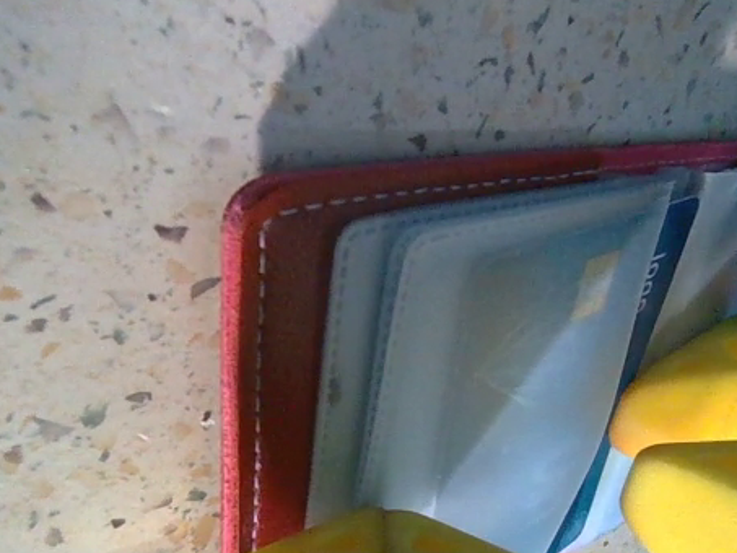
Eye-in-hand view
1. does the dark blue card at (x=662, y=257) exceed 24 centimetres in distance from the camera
nope
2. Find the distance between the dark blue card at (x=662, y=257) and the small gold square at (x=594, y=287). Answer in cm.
about 2.0 centimetres
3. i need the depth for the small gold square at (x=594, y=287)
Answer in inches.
about 3.9 inches
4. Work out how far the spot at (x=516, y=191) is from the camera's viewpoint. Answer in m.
about 0.086 metres
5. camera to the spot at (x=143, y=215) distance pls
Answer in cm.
about 6.1 centimetres
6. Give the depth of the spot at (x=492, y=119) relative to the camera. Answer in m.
about 0.082 metres
